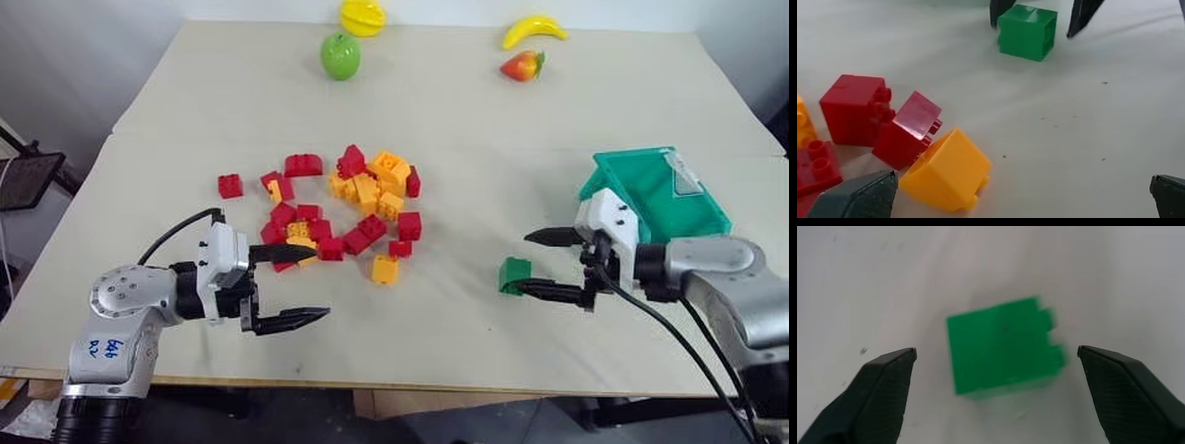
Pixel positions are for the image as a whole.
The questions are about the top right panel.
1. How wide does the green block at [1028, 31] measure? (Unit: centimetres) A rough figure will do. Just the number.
5
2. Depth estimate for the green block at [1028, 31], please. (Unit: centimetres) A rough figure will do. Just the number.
30
